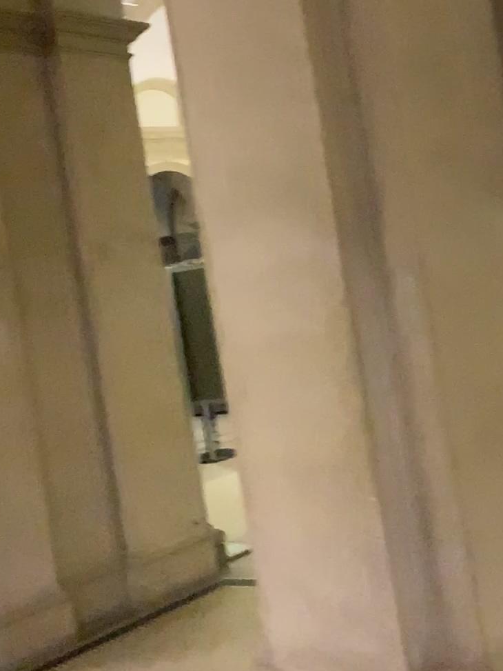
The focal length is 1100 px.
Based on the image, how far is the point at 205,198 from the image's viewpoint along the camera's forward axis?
367cm

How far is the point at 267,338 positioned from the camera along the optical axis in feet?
11.7

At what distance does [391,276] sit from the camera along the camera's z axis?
3.43m

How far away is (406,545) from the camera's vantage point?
3.47m

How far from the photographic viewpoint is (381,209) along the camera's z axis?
3424 mm

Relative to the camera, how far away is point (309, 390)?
3.51 metres

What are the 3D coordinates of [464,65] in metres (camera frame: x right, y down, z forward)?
(0.74, -0.94, 3.77)

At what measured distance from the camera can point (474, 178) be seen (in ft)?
12.2

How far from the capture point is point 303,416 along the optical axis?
11.6ft

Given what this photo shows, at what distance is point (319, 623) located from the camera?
3.59 meters
